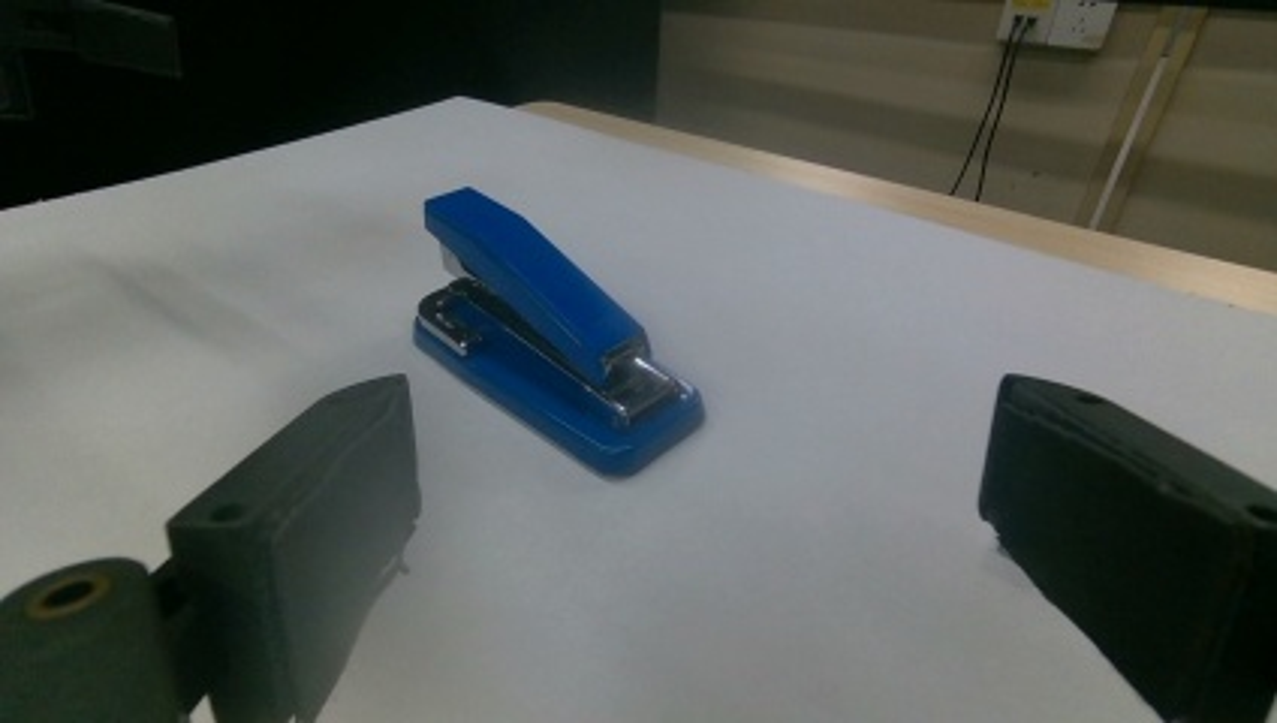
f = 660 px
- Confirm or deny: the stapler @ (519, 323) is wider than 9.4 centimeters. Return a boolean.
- False
